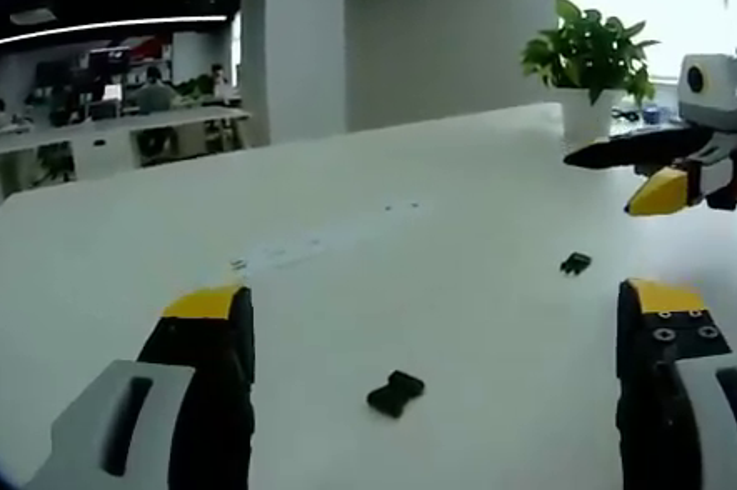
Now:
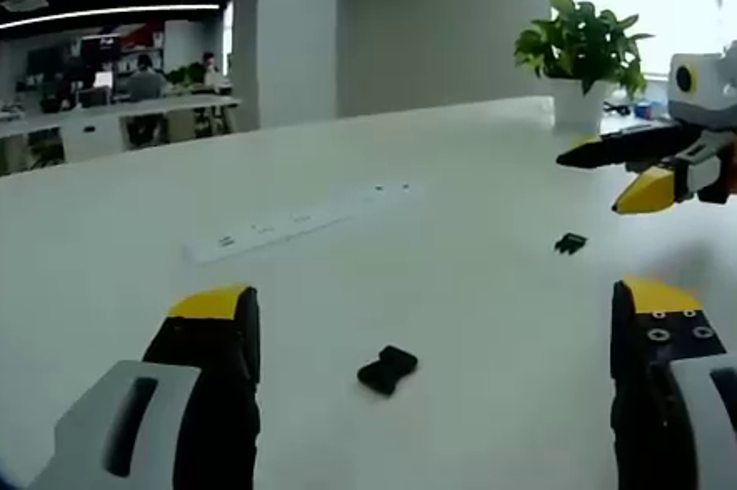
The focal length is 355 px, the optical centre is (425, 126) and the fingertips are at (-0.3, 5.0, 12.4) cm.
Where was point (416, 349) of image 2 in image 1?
[421, 373]
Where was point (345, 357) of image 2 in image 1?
[354, 381]
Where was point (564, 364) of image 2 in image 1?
[565, 384]
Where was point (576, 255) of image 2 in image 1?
[581, 276]
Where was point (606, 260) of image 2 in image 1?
[611, 278]
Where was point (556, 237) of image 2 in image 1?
[561, 257]
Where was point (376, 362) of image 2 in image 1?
[384, 386]
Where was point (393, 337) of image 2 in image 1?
[400, 361]
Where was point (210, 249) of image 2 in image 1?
[222, 273]
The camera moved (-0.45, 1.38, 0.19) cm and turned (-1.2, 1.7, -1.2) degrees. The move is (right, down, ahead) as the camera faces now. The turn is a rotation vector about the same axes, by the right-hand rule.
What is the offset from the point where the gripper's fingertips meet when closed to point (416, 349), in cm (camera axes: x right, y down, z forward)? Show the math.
Same point in image 1: (421, 373)
Lens distortion: too large to triangulate
Depth by eye ≈ 17.2 cm
Right of the camera ≈ -0.5 cm
Down from the camera ≈ 12.6 cm
Offset = (right, down, depth) − fingertips = (-0.5, 12.6, 17.2) − (-0.3, 5.0, 12.4) = (-0.2, 7.6, 4.8) cm
Would the fingertips close on that exact spot? no
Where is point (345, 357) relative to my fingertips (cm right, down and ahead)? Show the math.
Same point in image 1: (354, 381)
Lens distortion: too large to triangulate
Depth by eye ≈ 16.2 cm
Right of the camera ≈ -4.4 cm
Down from the camera ≈ 12.8 cm
Offset = (right, down, depth) − fingertips = (-4.4, 12.8, 16.2) − (-0.3, 5.0, 12.4) = (-4.1, 7.8, 3.8) cm
Would the fingertips close on that exact spot? no
